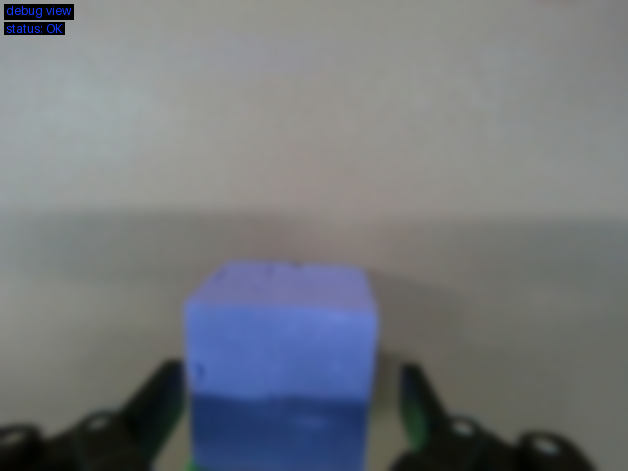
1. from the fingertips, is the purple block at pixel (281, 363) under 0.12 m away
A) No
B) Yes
B
